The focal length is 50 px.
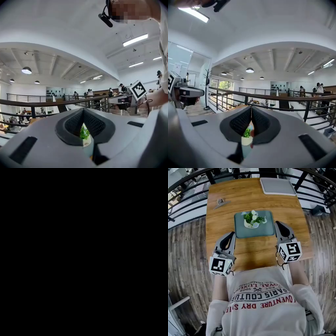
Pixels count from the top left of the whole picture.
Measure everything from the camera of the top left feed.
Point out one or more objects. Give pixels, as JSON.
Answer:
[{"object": "flower", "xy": [84, 133]}]

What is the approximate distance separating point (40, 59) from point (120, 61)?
6287mm

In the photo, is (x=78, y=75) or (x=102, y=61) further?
(x=78, y=75)

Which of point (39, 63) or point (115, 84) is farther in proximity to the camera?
point (115, 84)

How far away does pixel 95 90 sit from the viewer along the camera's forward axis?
5790 mm

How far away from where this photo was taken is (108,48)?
2421 millimetres

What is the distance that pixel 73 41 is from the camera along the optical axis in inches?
51.81

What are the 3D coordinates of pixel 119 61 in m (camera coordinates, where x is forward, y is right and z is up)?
(3.326, 2.823, 1.851)

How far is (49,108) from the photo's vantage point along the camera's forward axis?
4.832m

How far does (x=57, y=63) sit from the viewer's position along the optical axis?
3580 millimetres

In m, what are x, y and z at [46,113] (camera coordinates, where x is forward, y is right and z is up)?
(4.358, -4.287, -3.321)

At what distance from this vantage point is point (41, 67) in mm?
3591

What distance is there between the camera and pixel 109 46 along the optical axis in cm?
222.9

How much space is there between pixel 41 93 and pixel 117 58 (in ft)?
25.209

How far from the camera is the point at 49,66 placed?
375.9cm

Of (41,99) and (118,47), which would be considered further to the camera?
(41,99)

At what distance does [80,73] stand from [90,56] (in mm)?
3550

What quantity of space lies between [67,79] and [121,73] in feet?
20.332
